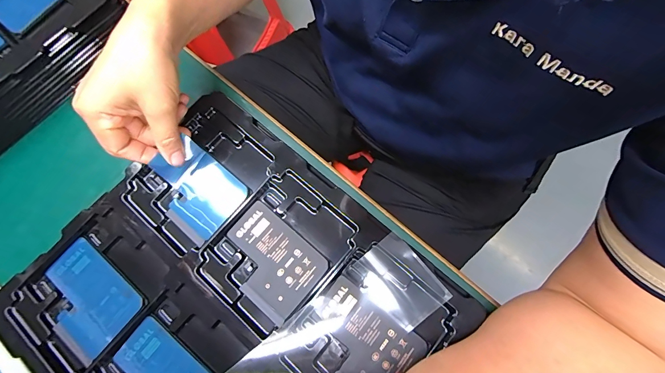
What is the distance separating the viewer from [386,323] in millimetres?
269

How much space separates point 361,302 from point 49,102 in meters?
0.39

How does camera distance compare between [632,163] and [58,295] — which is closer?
[632,163]

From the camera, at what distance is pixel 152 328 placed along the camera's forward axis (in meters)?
0.28

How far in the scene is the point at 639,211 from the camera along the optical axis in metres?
0.20

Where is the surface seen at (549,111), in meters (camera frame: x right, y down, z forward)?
(0.138, -0.048, 0.213)

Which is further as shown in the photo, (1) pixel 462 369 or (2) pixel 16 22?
(2) pixel 16 22

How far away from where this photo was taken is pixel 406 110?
32.7 cm

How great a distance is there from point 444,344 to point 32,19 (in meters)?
0.51

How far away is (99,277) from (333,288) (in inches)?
8.09

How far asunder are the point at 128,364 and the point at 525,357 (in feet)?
0.97

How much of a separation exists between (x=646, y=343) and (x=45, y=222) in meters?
0.50

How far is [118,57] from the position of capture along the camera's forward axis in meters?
0.26

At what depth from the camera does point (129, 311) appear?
11.22 inches

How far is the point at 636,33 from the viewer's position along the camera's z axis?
15.6 centimetres

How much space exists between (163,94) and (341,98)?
211 mm

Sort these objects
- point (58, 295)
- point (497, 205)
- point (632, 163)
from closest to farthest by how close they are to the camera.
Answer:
point (632, 163), point (58, 295), point (497, 205)

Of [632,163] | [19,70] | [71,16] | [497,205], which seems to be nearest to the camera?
[632,163]

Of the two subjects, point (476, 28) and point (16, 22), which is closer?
point (476, 28)

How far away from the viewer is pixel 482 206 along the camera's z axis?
0.45m

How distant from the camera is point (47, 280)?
296 mm

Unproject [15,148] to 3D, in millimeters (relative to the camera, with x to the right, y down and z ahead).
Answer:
(-344, -41, 364)

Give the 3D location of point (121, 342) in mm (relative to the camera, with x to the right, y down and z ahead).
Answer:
(-173, 128, 277)
